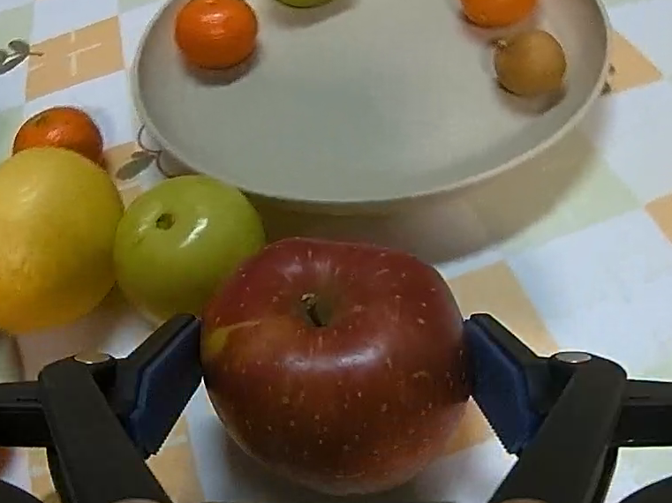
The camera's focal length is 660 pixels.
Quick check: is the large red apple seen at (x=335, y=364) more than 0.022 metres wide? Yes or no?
Yes.
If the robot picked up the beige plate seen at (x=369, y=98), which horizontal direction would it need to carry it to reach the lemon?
left
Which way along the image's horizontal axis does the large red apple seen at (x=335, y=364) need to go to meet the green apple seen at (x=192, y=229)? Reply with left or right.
left
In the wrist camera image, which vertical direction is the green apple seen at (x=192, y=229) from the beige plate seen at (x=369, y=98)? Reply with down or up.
down
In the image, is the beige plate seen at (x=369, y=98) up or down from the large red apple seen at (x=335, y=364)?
up
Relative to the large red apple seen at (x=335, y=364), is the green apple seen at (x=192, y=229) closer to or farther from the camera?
farther
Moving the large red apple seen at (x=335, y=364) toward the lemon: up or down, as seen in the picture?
up
